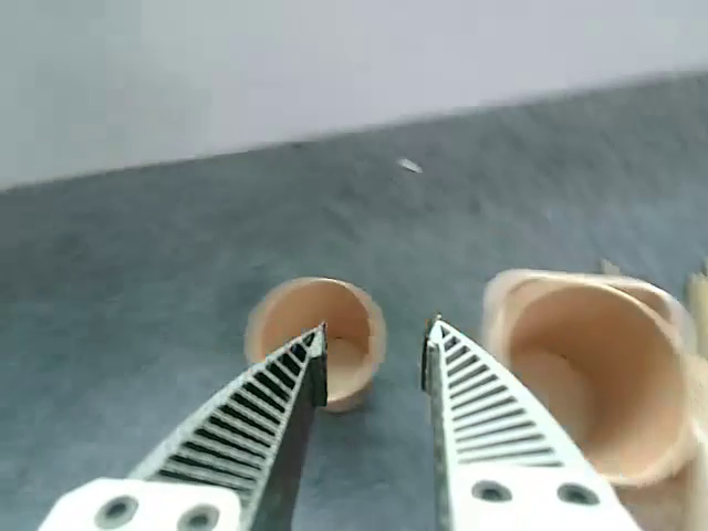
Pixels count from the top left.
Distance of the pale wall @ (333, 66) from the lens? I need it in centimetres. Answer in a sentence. The depth is 41.3 cm.
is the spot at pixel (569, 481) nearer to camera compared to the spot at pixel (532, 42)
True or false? true
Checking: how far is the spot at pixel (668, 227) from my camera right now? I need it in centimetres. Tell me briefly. Close to 39.9 cm.
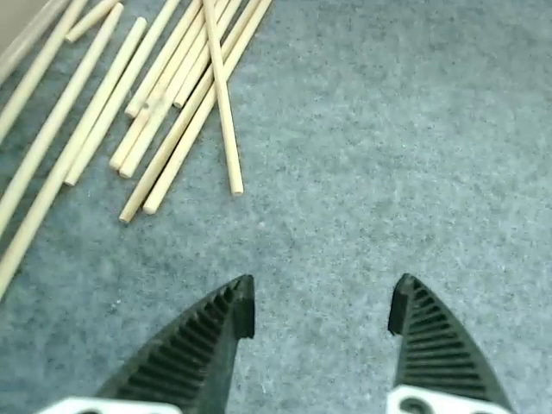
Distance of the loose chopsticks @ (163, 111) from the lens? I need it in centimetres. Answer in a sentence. The depth is 18.4 cm.
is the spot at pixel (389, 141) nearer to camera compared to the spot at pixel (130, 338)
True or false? false
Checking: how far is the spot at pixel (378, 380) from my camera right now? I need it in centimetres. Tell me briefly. Close to 16.8 cm.
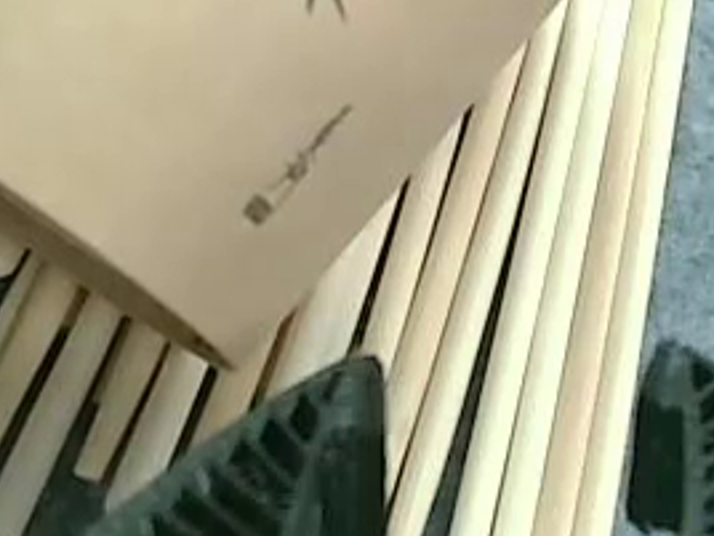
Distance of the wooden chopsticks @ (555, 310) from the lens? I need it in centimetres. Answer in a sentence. The depth is 17.4 cm.
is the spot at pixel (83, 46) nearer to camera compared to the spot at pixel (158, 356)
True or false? true
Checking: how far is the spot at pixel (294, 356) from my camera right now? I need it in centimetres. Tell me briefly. Close to 16.7 cm.
